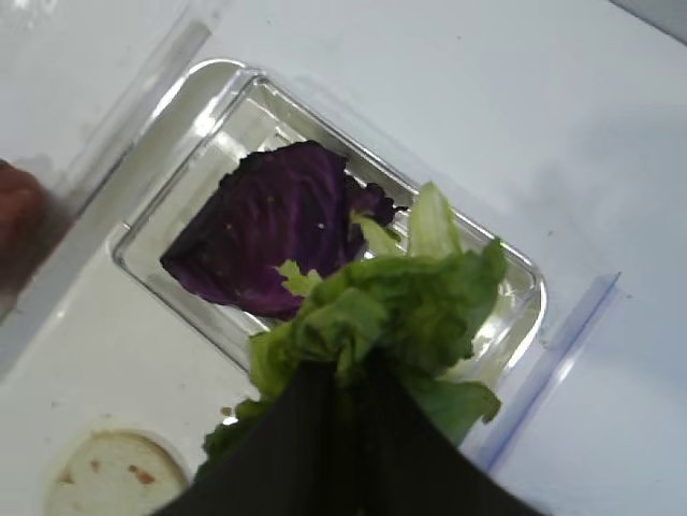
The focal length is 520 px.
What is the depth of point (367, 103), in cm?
33.7
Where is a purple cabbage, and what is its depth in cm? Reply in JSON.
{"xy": [282, 209], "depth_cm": 28.5}
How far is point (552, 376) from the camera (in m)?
0.303
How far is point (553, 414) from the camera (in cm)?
30.0
